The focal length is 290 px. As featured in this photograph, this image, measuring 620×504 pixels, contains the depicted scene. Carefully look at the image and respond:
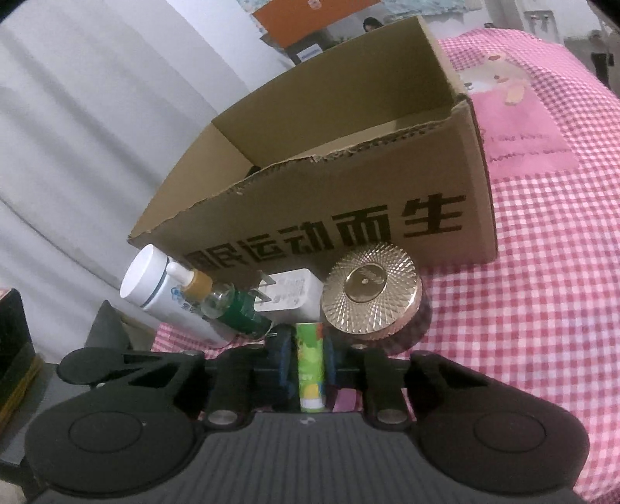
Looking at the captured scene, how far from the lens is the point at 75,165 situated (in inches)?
31.34

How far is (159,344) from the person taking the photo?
0.34 meters

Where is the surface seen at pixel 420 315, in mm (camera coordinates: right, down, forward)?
(57, 27, 141)

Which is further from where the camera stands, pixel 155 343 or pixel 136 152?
pixel 136 152

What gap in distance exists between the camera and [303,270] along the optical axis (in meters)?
0.18

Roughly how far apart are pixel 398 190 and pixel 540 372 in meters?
0.12

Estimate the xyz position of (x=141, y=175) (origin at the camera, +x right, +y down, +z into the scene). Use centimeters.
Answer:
(-71.9, -37.8, 103.5)

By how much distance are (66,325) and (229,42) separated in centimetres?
144.9

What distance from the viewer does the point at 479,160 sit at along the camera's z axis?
0.10 meters

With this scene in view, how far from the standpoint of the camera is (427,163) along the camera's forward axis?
0.358 feet

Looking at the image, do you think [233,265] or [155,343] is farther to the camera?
[155,343]

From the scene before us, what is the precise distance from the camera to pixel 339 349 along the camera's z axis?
0.10 m

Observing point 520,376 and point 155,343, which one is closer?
point 520,376

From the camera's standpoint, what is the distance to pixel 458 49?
0.29 metres

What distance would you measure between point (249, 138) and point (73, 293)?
948mm

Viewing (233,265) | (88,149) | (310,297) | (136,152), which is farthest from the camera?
(136,152)

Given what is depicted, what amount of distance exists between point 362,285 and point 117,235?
1.14 metres

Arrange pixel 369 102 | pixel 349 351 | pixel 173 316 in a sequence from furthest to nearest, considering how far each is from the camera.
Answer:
pixel 369 102, pixel 173 316, pixel 349 351

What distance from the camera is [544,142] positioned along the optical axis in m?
0.17

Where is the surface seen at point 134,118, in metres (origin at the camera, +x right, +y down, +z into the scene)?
(-0.763, -0.630, 0.968)

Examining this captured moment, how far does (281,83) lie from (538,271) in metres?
0.31

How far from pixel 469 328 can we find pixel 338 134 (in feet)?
0.90

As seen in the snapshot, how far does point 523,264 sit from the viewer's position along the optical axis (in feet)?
0.46
